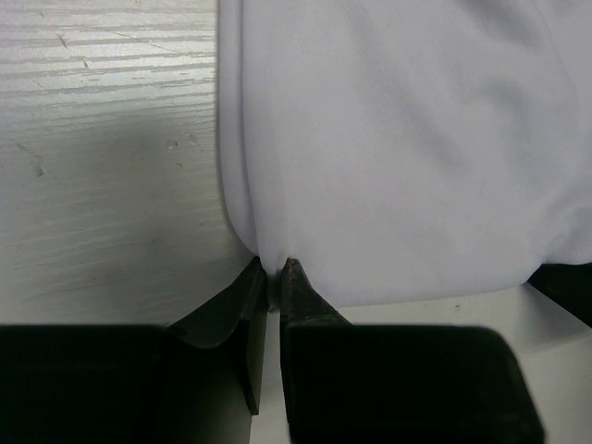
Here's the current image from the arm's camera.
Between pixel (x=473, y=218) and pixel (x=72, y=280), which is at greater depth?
pixel (x=473, y=218)
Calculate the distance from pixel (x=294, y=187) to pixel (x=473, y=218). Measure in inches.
3.9 inches
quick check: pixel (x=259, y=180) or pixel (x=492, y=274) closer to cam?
pixel (x=259, y=180)
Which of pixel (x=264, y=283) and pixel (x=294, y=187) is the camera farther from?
pixel (x=294, y=187)
